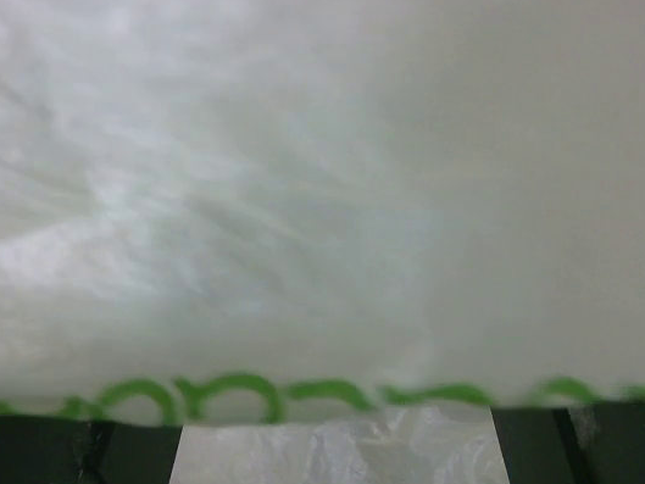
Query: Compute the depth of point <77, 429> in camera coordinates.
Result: about 82 millimeters
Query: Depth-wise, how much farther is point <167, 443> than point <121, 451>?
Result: about 24 millimeters
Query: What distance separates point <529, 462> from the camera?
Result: about 104 millimeters
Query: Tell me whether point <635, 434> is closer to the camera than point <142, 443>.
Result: yep
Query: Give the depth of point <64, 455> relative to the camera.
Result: about 77 millimeters
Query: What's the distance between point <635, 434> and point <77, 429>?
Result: about 88 millimeters
